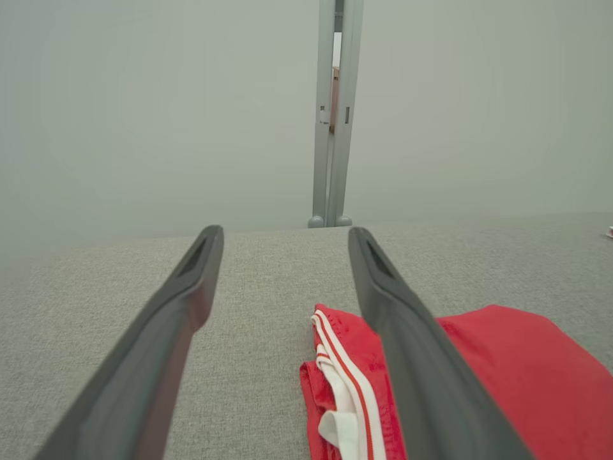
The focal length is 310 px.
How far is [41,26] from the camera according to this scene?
500 mm

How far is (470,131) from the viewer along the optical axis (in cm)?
74.6

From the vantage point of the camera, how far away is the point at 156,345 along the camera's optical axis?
0.062 metres

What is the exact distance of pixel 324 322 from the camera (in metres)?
0.254

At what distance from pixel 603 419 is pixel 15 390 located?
15.87 inches

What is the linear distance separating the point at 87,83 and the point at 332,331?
660 mm

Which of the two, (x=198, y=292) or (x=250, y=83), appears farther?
(x=250, y=83)

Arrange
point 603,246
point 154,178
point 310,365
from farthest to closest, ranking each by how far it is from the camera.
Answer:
point 154,178
point 603,246
point 310,365

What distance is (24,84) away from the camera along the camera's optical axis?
1.758 ft

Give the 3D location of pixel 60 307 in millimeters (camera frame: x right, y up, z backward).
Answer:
(-252, -81, -297)

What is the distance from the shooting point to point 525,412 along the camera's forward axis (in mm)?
197

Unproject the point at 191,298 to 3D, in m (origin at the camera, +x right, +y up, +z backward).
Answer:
(-0.028, -0.017, -0.075)

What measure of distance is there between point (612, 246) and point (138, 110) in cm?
82.3

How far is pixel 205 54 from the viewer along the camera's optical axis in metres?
0.581

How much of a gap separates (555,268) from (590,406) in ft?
0.749

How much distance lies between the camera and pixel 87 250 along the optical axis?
40.5cm

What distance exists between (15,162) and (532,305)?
36.13 inches

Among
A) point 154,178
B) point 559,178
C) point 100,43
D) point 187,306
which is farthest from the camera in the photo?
point 559,178

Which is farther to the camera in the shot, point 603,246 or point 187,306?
point 603,246

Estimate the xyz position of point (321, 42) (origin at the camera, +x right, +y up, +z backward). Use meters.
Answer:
(0.031, 0.374, -0.611)

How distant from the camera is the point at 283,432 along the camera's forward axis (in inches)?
8.19

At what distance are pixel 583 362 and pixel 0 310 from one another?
0.518m

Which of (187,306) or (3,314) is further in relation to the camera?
(3,314)
